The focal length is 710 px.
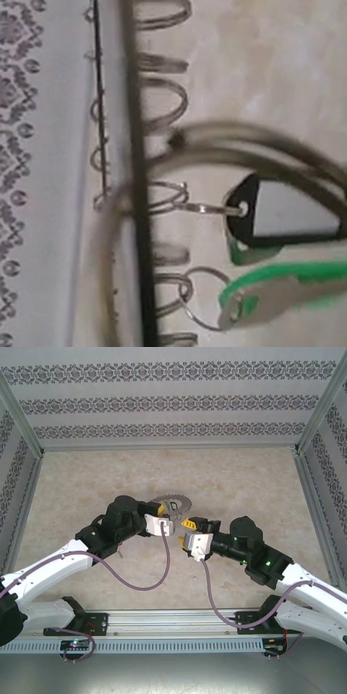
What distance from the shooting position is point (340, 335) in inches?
14.08

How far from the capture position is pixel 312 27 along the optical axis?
40.2cm

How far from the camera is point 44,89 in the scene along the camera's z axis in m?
0.64

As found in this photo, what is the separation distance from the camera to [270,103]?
1.391 ft

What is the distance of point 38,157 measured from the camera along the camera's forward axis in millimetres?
628

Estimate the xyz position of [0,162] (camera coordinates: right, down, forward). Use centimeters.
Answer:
(-14.8, -1.0, 60.9)

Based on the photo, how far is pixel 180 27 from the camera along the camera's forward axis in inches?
20.24

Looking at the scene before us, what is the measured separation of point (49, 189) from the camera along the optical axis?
2.068 feet

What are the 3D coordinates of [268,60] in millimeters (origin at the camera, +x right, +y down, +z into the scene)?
(58, -70, 430)

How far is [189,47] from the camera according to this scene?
503 mm

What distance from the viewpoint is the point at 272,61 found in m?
0.43
